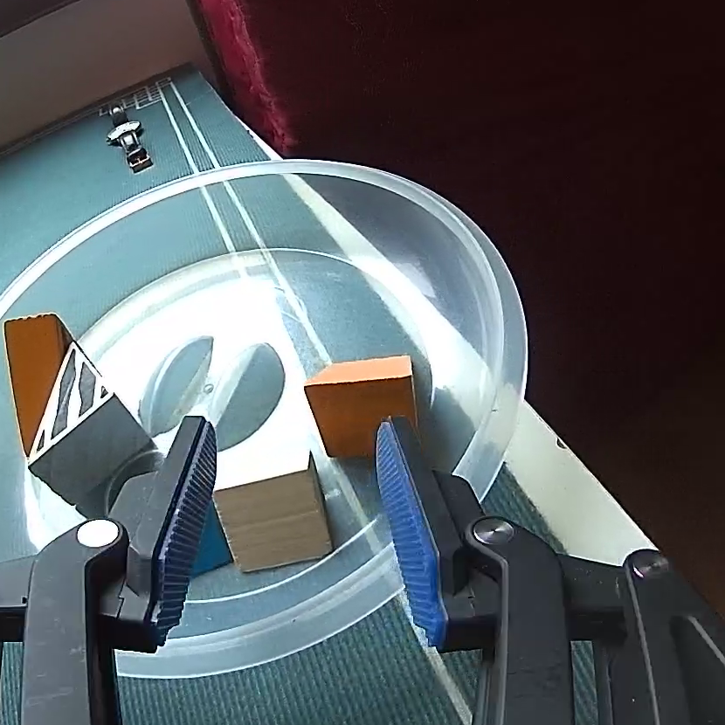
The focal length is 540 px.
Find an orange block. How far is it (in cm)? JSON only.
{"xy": [352, 395], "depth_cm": 15.0}
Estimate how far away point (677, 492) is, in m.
0.637
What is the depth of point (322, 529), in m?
0.145
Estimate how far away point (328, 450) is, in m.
0.169
